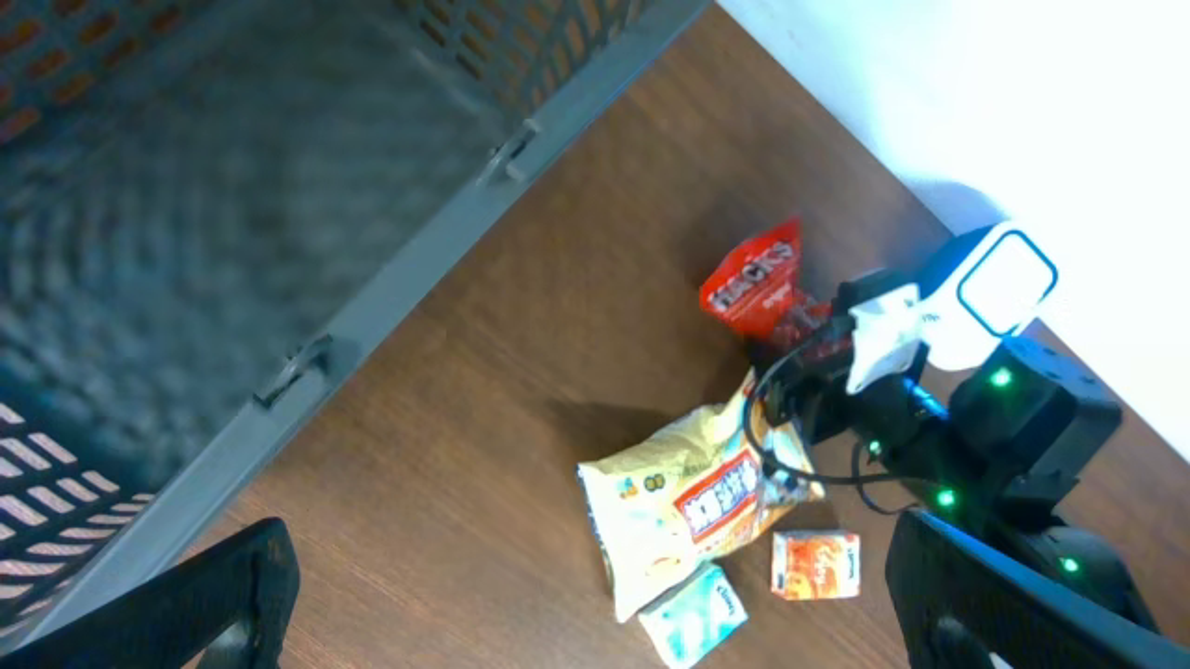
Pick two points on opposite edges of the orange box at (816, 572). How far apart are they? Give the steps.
Real size ≈ 5.7 cm
Endpoints: (816, 532), (816, 599)
Apparent size = 599 - 532 = 67 px
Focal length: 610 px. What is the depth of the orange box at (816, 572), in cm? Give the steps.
Distance = focal length × real size / apparent size = 610 × 5.7 / 67 = 51.9 cm
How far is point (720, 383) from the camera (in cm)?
53.6
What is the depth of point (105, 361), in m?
0.379
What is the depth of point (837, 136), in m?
0.610
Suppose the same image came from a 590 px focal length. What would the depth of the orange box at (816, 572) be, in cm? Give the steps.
Distance = focal length × real size / apparent size = 590 × 5.7 / 67 = 50.2 cm
